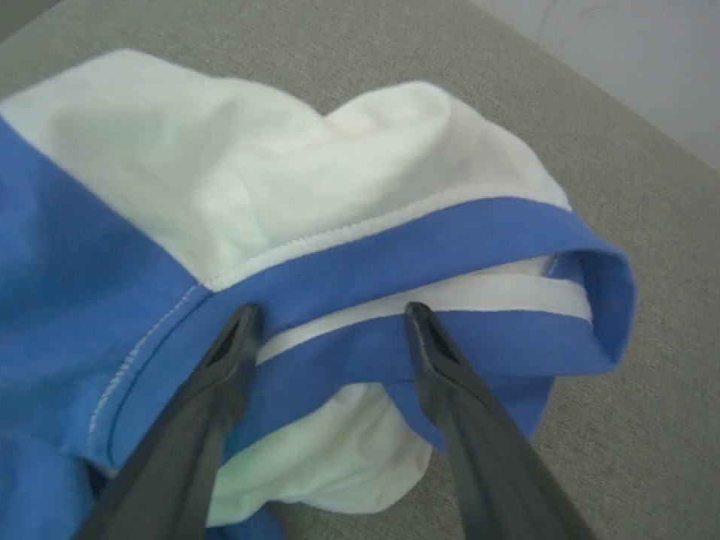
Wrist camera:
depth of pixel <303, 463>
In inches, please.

4.7 inches

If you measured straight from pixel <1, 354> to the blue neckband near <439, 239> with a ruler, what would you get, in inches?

4.7 inches

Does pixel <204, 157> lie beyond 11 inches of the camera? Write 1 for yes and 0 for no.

0

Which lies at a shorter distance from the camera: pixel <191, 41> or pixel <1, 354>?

Pixel <1, 354>

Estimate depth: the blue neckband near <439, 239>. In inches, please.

4.2 inches

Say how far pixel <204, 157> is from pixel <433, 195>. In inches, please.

2.7 inches

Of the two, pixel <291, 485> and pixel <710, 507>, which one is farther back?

Pixel <710, 507>

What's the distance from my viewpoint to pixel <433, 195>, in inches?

4.2 inches

